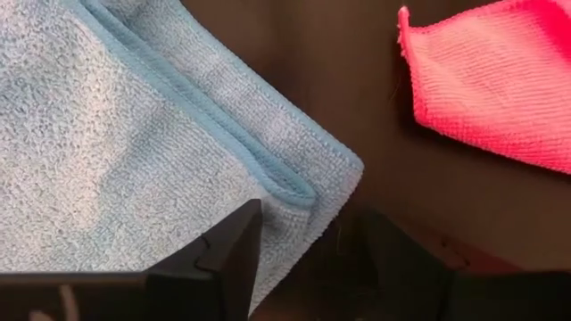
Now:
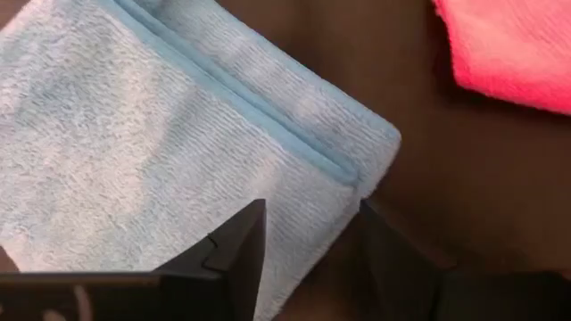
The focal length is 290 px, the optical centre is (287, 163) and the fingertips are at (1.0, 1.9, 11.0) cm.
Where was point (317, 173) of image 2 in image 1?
[280, 197]
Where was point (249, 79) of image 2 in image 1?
[221, 99]
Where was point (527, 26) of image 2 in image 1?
[476, 75]
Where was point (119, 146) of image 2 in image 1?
[77, 157]
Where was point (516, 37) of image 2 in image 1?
[466, 84]
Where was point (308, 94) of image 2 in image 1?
[278, 118]
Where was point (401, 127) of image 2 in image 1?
[363, 157]
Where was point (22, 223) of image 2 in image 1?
out of view
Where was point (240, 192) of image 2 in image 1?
[203, 212]
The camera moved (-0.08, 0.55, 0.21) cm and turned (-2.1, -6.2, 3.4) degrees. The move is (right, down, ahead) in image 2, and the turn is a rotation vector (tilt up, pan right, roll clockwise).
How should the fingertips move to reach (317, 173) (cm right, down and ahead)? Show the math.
Match in image 1: (280, 197)
Lens distortion: small
With the camera's turn undone = (280, 197) rotated by (2.1, 6.2, -3.4) degrees = (313, 186)
Disparity in y = 186 − 173 = 13 px
Pixels from centre = 186 − 163 = 23 px
Depth = (focal length × move down − pixels from centre × move ahead) ÷ disparity = (290 × 0.55 − 23 × 0.21) ÷ 13 = (159.5 − 4.83) ÷ 13 = 154.67 ÷ 13 = 11.9 cm
Right of the camera = (x − centre x) × depth ÷ focal length = (317 − 287) × 11.9 ÷ 290 = 1.2 cm
Down from the camera = (y − centre y) × depth ÷ focal length = (173 − 163) × 11.9 ÷ 290 = 0.4 cm
From the fingertips = (right, down, depth) − fingertips = (1.2, 0.4, 11.9) − (1.0, 1.9, 11.0) = (0.2, -1.5, 0.9) cm
Between the fingers? maybe
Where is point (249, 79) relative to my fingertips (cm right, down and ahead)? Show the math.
Match in image 1: (221, 99)
Lens distortion: small
With the camera's turn undone = (221, 99) rotated by (2.1, 6.2, -3.4) degrees = (249, 92)
Disparity in y = 92 − 79 = 13 px
Pixels from centre = 92 − 163 = -71 px
Depth = (focal length × move down − pixels from centre × move ahead) ÷ disparity = (290 × 0.55 − (-71) × 0.21) ÷ 13 = (159.5 − (-14.91)) ÷ 13 = 174.41 ÷ 13 = 13.4 cm
Right of the camera = (x − centre x) × depth ÷ focal length = (249 − 287) × 13.4 ÷ 290 = -1.8 cm
Down from the camera = (y − centre y) × depth ÷ focal length = (79 − 163) × 13.4 ÷ 290 = -3.9 cm
From the fingertips = (right, down, depth) − fingertips = (-1.8, -3.9, 13.4) − (1.0, 1.9, 11.0) = (-2.8, -5.8, 2.4) cm
Between the fingers? no
